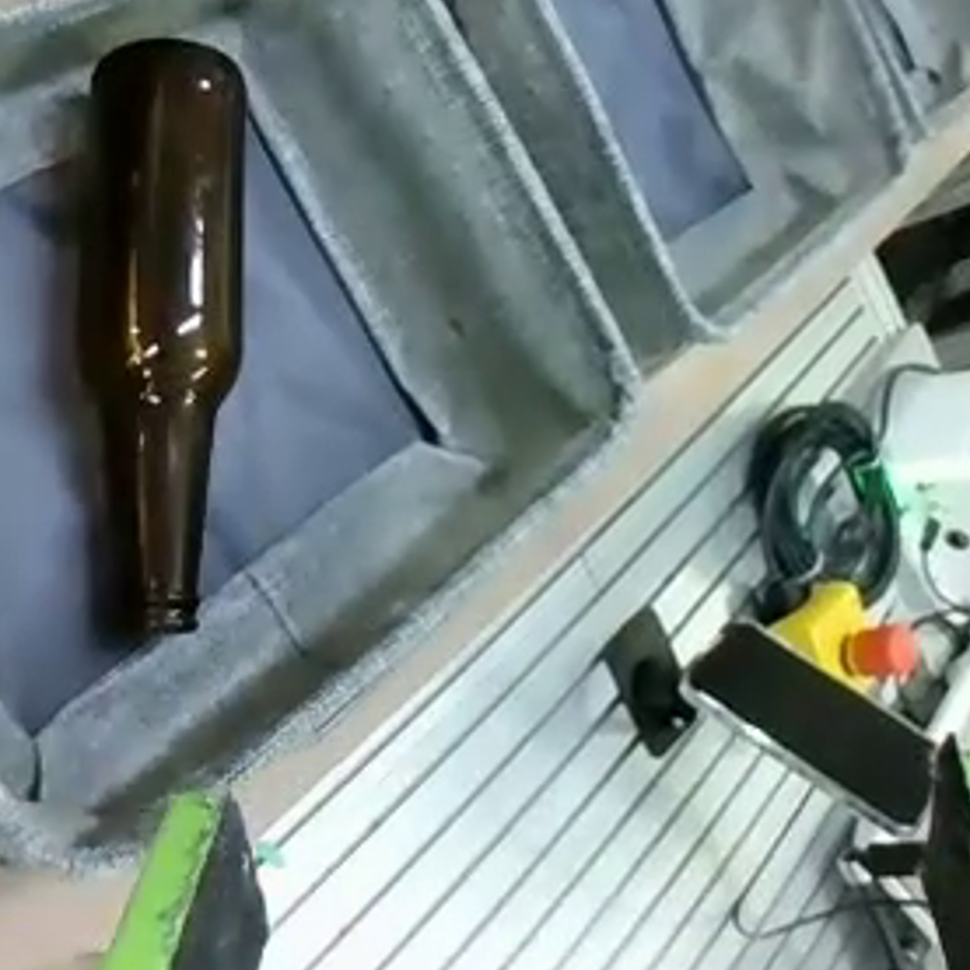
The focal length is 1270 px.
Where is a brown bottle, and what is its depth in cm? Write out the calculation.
Position in the image: (162, 257)
Edges: (151, 632), (169, 40)
Size in the image = sqrt((169 - 151)**2 + (632 - 40)**2) = 592 px
Physical size ~ 19.7 cm
Depth = focal length * physical size / size in the image = 1270 * 19.7 / 592 = 42.3 cm
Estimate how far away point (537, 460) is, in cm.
48.0
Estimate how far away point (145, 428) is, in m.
0.399
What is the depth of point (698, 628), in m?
0.830
